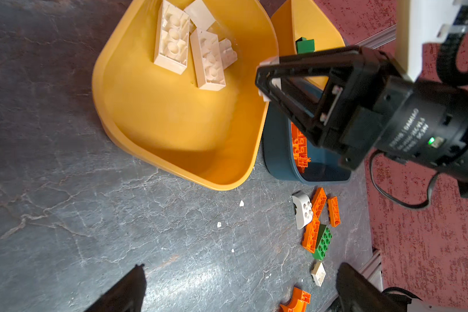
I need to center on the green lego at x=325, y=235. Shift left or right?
right

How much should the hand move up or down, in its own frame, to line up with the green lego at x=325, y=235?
22.9 centimeters down

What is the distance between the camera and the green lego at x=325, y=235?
approx. 41.7 centimeters

